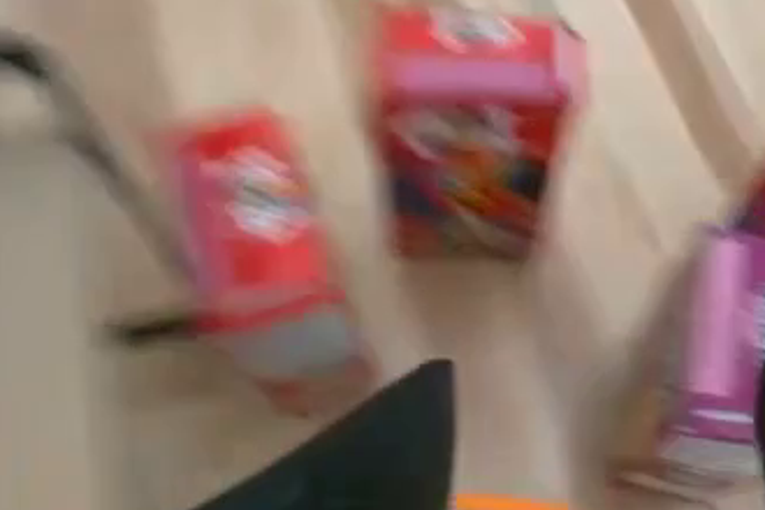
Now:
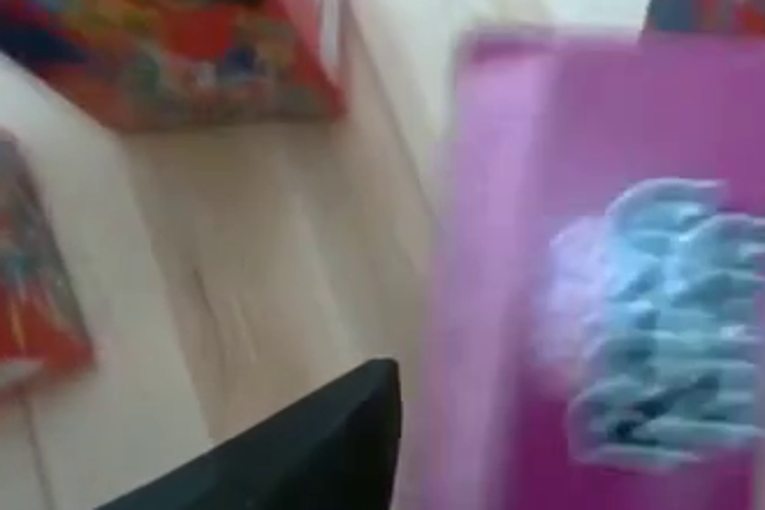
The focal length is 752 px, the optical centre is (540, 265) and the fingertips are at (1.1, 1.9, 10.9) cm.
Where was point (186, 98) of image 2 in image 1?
[461, 241]
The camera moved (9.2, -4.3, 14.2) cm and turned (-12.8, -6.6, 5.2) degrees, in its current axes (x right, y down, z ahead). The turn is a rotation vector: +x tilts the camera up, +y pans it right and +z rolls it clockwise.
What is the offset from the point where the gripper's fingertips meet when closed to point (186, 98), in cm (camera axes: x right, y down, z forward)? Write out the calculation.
Match in image 1: (461, 241)
Lens distortion: small
Without the rotation = (461, 241) rotated by (12.8, 6.6, -5.2) degrees = (537, 73)
Shift in x = 537 − 186 = 351 px
Pixels from centre = 537 − 540 = -3 px
Depth = (focal length × move right − pixels from centre × move ahead) ÷ shift = (752 × 9.2 − (-3) × 14.2) ÷ 351 = (6918.4 − (-42.6)) ÷ 351 = 6961 ÷ 351 = 19.8 cm
Right of the camera = (x − centre x) × depth ÷ focal length = (186 − 540) × 19.8 ÷ 752 = -9.3 cm
Down from the camera = (y − centre y) × depth ÷ focal length = (98 − 265) × 19.8 ÷ 752 = -4.4 cm
Offset = (right, down, depth) − fingertips = (-9.3, -4.4, 19.8) − (1.1, 1.9, 10.9) = (-10.4, -6.3, 8.9) cm
Would the fingertips close on that exact spot? no
